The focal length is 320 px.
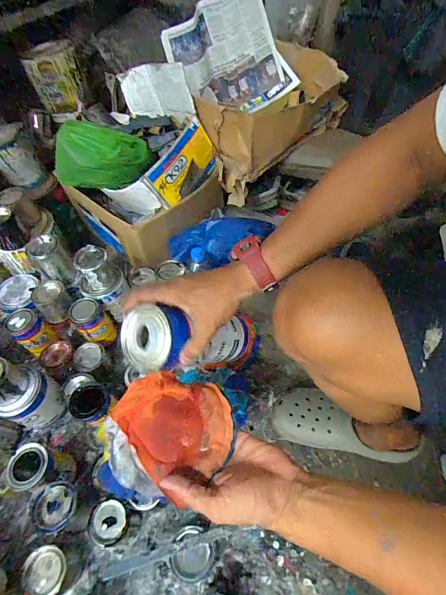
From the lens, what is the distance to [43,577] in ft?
1.698

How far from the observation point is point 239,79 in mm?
890

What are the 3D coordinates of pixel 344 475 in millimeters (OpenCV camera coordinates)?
(237, 346, 625)

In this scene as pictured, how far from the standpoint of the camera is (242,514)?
11.68 inches

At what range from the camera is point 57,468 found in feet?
2.015

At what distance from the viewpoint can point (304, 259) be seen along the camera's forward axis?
0.392 m

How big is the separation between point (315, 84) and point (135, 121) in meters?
0.507

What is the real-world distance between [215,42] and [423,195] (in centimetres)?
83.4

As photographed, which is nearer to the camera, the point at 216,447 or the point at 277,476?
the point at 277,476

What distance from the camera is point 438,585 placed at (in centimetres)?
23.1

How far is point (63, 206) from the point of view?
92.2 centimetres

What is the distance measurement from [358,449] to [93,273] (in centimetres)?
66.3

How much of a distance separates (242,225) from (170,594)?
2.497ft

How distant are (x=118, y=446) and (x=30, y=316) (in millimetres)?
512

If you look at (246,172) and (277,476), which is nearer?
(277,476)

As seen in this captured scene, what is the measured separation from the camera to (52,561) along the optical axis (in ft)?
1.748

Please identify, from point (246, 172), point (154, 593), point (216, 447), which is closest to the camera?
point (216, 447)

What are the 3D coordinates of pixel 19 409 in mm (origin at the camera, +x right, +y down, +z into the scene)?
(-392, 215, 617)

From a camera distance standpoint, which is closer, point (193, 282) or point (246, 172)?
point (193, 282)

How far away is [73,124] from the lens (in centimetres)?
70.3

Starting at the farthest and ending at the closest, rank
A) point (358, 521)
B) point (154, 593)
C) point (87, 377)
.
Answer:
point (87, 377) > point (154, 593) > point (358, 521)

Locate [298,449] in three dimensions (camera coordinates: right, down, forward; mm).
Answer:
(155, 311, 657)

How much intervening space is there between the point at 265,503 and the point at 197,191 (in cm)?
71.7
